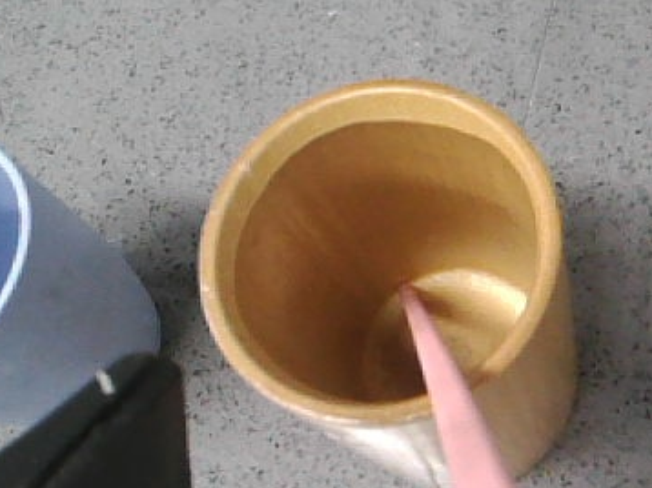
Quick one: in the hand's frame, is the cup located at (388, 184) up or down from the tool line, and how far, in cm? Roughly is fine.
down: 2
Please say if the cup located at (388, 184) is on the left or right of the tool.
left
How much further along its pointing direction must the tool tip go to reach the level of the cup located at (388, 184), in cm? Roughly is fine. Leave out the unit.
14
